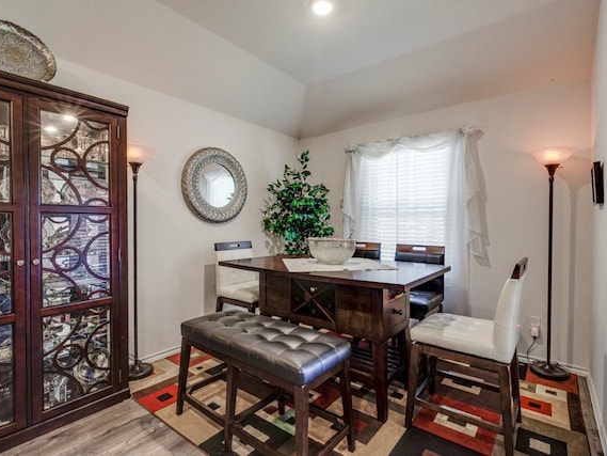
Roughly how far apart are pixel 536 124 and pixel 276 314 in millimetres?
2776

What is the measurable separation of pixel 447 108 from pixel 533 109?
29.8 inches

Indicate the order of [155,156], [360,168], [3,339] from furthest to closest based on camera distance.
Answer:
[360,168]
[155,156]
[3,339]

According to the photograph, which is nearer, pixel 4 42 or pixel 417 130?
pixel 4 42

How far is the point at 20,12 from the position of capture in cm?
209

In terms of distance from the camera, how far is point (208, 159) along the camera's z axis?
11.2 ft

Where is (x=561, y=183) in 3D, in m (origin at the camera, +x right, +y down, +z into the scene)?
(2.19, -0.38, 2.72)

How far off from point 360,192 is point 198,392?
2676 mm

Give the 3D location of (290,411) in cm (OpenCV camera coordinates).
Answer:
(-8, 120, 213)

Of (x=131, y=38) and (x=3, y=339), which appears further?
(x=131, y=38)

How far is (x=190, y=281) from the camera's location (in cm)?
332

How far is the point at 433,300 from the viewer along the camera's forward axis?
267cm

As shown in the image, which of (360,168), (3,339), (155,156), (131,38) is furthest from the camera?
(360,168)

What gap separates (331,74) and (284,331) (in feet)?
9.05

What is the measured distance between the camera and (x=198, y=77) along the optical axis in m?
3.06

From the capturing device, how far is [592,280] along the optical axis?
2.48 meters

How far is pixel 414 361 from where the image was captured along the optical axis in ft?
6.26

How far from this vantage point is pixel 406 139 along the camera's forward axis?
3540 millimetres

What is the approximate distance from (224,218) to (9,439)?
2298 millimetres

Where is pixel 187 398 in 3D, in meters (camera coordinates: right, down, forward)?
(-0.71, 1.05, 2.02)

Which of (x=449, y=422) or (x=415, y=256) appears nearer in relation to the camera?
(x=449, y=422)

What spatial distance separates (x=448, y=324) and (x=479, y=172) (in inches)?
71.1

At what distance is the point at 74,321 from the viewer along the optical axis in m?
2.08
